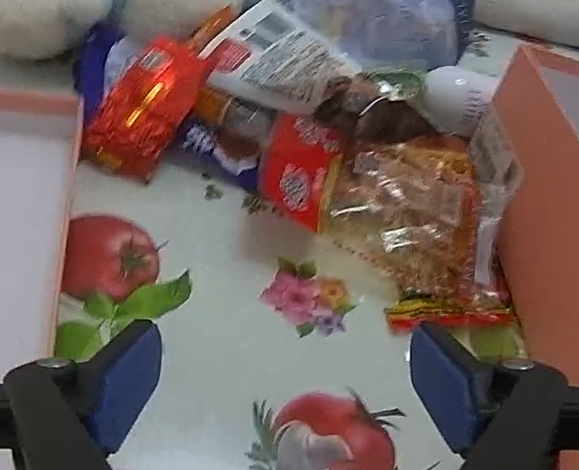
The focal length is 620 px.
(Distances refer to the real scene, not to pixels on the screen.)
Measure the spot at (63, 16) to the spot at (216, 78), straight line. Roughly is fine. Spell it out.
twelve centimetres
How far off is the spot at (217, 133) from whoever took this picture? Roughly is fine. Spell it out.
forty-three centimetres
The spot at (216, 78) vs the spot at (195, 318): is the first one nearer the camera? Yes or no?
no
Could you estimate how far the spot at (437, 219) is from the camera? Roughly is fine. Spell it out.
forty-one centimetres
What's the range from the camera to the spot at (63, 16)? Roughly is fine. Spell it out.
forty centimetres
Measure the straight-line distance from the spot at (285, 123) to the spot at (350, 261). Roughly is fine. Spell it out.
ten centimetres
